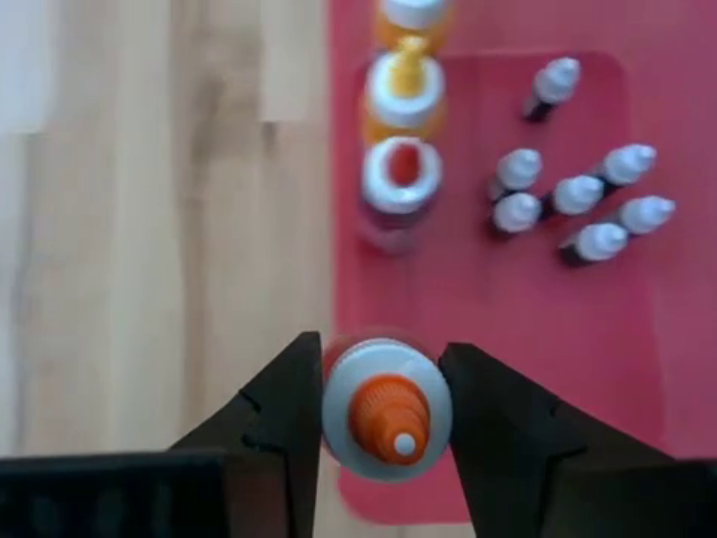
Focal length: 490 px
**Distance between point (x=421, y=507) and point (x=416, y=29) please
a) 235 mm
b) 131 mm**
a)

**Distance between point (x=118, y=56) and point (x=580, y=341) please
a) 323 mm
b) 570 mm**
a)

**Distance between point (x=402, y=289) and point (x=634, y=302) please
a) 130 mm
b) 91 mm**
a)

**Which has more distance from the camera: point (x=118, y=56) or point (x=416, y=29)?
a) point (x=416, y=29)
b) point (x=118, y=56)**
b)

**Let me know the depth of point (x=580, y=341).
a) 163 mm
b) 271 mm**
b)

